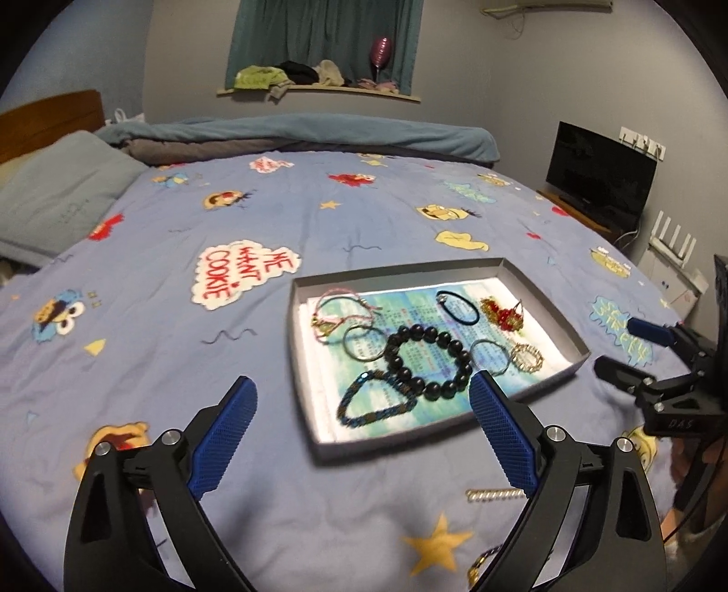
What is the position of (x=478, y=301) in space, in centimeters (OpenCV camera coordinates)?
(14.6, 0.1, 33.8)

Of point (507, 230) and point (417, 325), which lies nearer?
point (417, 325)

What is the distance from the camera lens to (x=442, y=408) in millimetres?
220

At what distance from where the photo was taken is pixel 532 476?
55 millimetres

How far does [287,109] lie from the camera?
5.627 ft

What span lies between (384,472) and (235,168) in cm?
87.6

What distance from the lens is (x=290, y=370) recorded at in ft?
0.799

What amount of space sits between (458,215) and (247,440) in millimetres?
574

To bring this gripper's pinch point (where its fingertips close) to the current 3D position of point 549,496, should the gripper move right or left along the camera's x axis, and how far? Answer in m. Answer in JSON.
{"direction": "right", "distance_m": 0.044}

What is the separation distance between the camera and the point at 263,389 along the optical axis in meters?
0.224

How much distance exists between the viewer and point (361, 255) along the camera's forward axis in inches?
15.70

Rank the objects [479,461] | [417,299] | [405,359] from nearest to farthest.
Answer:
1. [479,461]
2. [405,359]
3. [417,299]

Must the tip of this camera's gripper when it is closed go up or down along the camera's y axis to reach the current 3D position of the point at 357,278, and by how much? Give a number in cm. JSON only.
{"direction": "up", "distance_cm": 6.0}

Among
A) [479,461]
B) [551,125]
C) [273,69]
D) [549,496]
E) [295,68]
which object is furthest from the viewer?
[295,68]

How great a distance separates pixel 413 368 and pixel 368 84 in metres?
2.635

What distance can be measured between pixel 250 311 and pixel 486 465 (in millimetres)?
276

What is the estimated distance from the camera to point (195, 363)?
23.0 cm

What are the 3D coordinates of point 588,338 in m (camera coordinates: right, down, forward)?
(0.311, 0.052, 0.293)

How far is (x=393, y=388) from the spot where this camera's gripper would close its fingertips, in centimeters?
11.7

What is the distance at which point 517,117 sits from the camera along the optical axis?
161.9cm

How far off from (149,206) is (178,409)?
0.550 metres

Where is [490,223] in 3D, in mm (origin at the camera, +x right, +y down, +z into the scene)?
(280, -172, 562)

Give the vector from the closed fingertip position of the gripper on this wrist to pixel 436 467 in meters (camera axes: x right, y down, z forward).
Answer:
(0.055, 0.091, 0.049)

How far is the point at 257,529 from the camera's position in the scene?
0.422 ft

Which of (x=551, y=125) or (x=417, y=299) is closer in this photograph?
(x=417, y=299)

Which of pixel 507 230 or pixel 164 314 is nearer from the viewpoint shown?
pixel 164 314

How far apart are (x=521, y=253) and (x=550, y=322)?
21.6 centimetres
